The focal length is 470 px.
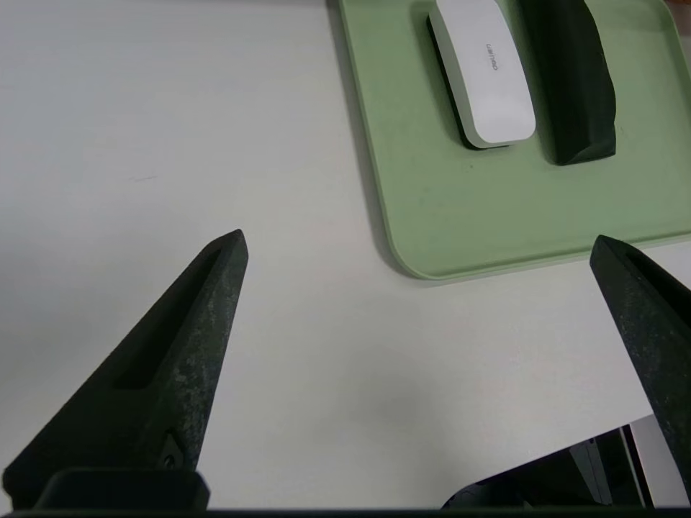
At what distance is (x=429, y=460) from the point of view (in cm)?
30.7

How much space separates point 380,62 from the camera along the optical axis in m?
0.358

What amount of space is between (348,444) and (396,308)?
9.4 cm

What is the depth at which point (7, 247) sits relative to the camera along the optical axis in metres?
0.264

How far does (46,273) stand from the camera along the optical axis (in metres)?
0.267

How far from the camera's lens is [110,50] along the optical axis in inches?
11.94

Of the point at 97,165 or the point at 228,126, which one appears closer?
the point at 97,165

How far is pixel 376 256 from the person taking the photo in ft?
1.070

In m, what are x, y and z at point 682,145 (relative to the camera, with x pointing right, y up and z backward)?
(0.346, 0.117, -0.448)

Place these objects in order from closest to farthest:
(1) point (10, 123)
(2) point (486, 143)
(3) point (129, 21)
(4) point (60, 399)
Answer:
(4) point (60, 399), (1) point (10, 123), (3) point (129, 21), (2) point (486, 143)

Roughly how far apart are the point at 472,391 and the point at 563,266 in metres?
0.135

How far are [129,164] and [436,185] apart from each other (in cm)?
20.9

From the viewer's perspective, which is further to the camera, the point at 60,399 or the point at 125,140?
the point at 125,140

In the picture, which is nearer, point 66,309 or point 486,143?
point 66,309

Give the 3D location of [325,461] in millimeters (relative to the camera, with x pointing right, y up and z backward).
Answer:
(-12, -126, -288)

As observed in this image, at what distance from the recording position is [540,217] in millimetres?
374

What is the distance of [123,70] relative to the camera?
0.993 feet

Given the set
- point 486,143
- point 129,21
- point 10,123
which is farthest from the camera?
point 486,143

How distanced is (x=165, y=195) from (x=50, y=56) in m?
0.107

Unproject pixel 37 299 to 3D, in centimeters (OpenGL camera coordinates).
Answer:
(-16.6, -2.2, -26.3)

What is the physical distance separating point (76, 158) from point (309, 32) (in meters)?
0.183

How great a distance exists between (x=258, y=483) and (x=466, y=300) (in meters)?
0.186

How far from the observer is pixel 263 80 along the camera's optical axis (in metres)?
0.329
